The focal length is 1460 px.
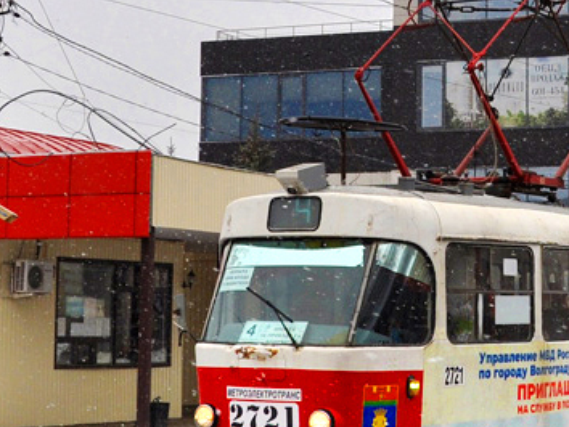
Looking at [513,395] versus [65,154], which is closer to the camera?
[513,395]

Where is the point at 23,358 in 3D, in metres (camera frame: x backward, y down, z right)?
(-22.56, 2.21, -3.97)

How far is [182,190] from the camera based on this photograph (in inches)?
860

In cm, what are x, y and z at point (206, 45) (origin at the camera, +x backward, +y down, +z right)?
(-5878, -676, -313)

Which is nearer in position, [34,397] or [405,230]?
[405,230]

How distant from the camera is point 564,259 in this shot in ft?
45.7

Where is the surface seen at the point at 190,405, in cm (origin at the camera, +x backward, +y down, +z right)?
(-2723, 355, -173)

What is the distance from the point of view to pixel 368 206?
12.1 metres

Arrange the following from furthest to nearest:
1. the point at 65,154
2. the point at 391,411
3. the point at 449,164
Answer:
1. the point at 449,164
2. the point at 65,154
3. the point at 391,411

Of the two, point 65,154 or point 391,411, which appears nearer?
point 391,411

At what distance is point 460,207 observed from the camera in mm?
12668

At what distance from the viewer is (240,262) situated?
1266 centimetres

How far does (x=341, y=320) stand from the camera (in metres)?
11.8

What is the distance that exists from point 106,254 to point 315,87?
33.0 meters

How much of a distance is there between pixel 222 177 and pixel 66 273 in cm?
298

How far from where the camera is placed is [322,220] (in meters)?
12.2

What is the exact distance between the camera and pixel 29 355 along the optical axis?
22666 mm

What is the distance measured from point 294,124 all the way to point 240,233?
6.97 feet

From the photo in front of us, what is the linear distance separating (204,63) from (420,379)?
4772 centimetres

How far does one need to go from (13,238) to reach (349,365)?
11613 mm

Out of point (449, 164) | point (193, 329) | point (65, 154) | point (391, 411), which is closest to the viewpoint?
point (391, 411)

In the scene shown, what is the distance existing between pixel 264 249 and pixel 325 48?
44.4 meters

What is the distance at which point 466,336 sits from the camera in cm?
1248
